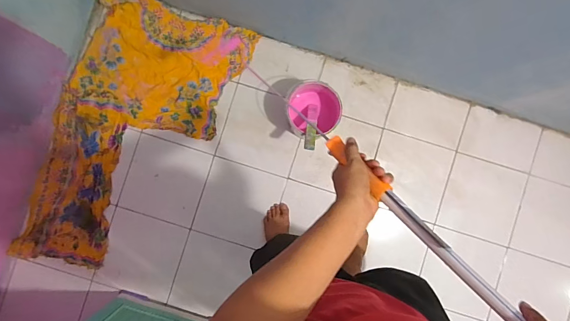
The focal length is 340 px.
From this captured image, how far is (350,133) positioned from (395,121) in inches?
7.87

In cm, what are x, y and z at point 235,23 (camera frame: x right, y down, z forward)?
(-18.9, -52.5, 130.5)

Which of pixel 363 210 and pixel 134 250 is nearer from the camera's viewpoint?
pixel 363 210

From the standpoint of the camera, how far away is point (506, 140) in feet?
4.29

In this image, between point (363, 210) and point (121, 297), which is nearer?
point (363, 210)

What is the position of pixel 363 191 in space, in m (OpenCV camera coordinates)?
(0.112, 0.044, 0.486)

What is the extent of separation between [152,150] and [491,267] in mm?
1329

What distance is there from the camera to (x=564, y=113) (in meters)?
1.16

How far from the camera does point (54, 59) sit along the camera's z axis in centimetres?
118.2

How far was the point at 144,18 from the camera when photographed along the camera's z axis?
50.62 inches

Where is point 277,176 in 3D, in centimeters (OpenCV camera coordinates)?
(-2.9, 6.0, 130.8)

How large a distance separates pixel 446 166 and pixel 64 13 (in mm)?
1449

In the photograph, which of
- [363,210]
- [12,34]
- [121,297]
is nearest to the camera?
[363,210]

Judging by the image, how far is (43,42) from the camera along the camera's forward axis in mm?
1122

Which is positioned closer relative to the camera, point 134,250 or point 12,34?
point 12,34

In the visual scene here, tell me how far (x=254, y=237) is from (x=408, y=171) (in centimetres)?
61.5

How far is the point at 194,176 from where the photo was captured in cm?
127.9

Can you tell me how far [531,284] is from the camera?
126.0cm

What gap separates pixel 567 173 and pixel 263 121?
3.888ft

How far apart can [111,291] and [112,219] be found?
0.868 ft

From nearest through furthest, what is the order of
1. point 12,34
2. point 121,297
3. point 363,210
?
point 363,210 < point 12,34 < point 121,297

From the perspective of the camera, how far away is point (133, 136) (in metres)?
1.28

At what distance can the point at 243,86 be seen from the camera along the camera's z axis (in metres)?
1.28
